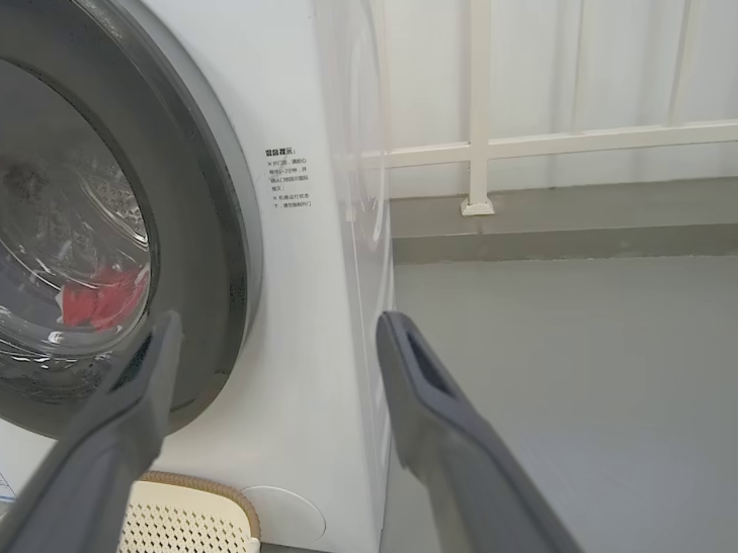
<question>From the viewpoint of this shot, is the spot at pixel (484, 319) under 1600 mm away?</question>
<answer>Yes.</answer>
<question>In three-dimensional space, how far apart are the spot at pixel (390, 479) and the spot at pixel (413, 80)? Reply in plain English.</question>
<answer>It's about 939 mm.</answer>
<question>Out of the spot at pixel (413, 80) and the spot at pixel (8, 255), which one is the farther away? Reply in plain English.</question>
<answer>It's the spot at pixel (413, 80).</answer>
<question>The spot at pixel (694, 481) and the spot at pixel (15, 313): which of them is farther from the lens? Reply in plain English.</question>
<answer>The spot at pixel (694, 481) is further away.</answer>
